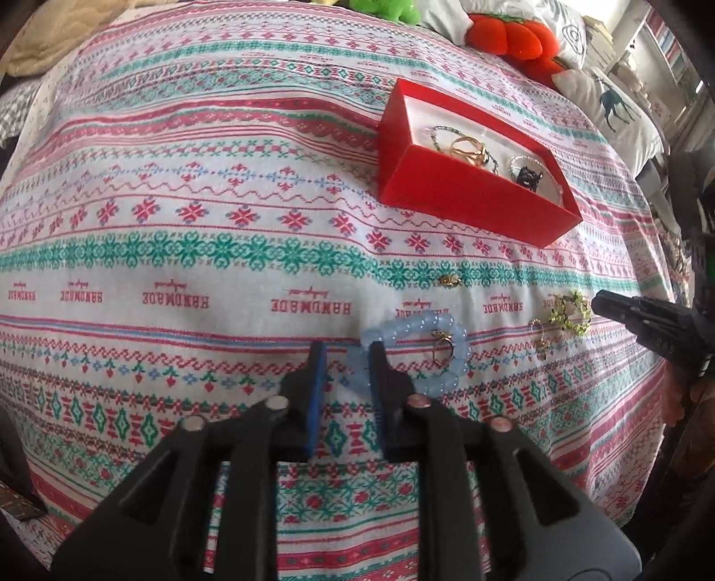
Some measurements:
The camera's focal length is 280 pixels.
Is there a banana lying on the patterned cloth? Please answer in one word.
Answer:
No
How far from the spot at pixel (x=208, y=174) is the patterned cloth at (x=178, y=276)?
Answer:
Approx. 6.6cm.
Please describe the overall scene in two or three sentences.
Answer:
A white cloth with red, green and blue patterned bands is spread across most of the view, with a red box and several pieces of jewellery lying on it. The dark jaws of a gripper extend from the bottom edge, and another dark tool is visible at the right. Pillows and plush objects can be seen in the background.
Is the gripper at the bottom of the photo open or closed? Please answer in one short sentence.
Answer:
The gripper is open.
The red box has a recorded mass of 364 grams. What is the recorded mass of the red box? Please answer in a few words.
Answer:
364 grams
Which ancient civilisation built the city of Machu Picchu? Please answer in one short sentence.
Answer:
Machu Picchu was built by the Inca civilisation.
